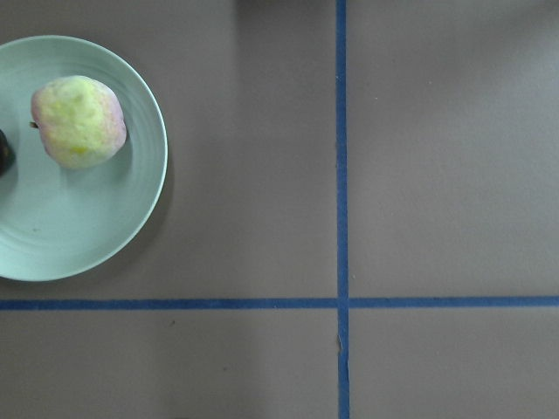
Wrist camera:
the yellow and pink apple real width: 6.8 centimeters
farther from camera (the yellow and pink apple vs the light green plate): the light green plate
